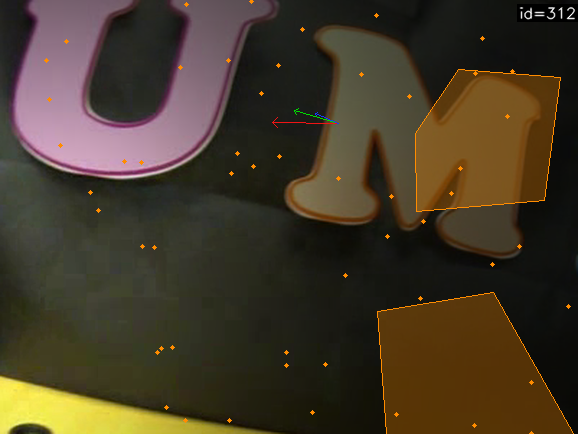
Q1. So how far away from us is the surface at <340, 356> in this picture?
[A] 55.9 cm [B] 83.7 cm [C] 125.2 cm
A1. A

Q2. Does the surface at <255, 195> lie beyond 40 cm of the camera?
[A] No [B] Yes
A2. B

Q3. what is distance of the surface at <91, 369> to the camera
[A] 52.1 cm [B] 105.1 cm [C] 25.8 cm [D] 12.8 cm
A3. A

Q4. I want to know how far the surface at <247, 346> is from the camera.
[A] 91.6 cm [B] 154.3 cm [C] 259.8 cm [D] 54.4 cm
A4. D

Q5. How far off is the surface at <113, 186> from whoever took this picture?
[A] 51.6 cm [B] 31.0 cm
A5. A

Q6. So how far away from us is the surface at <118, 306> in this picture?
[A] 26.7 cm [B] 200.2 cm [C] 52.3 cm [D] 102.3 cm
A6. C

